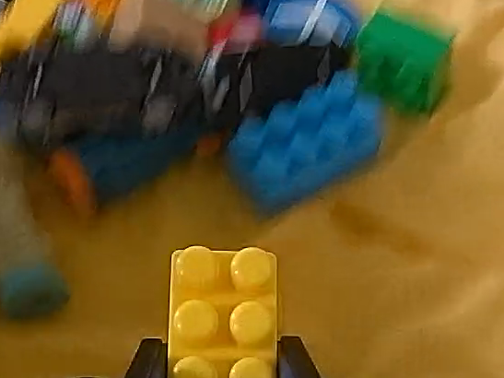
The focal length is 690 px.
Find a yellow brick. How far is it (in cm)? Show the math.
Pixel: (224, 342)
Opposite edges: (167, 355), (274, 356)
Size in the image = √((274 - 167)² + (356 - 355)²) = 107 px
Physical size ≈ 1.9 cm
Distance from the camera = focal length · physical size / size in the image = 690 · 1.9 / 107 = 12.3 cm
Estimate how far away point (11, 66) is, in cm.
20.6
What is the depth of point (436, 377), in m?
0.18
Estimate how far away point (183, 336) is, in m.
0.12
